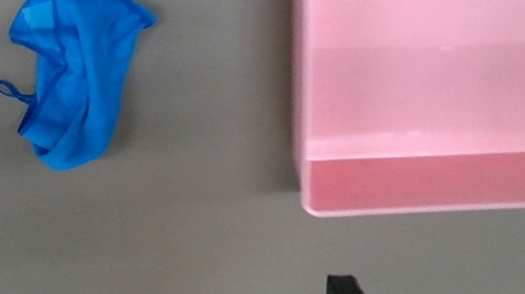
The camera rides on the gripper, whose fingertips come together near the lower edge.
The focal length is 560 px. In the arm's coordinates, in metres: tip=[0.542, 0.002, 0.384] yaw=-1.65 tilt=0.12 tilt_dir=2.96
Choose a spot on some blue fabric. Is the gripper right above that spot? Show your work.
Blue fabric: at (79, 26)
Spot straight below the gripper: (189, 54)
Gap right in the image: about -0.099 m
Gap up in the image: about 0.033 m
Image right, in the arm's axes = (cos(yaw), sin(yaw)) = (cos(-1.65), sin(-1.65)) = (-0.079, -0.997)
Image up, in the arm's axes = (-sin(yaw), cos(yaw)) = (0.997, -0.079)
Move = gap right * image right + gap up * image up = -0.099 * (-0.079, -0.997) + 0.033 * (0.997, -0.079) = (0.041, 0.096) m
Target = tip + move = (0.542, 0.002) + (0.041, 0.096) = (0.583, 0.098) m
Distance to move = sqrt(0.041^2 + 0.096^2) = 0.104 m
Lined up (within 0.02 m)? 0.104 >= 0.02, so no
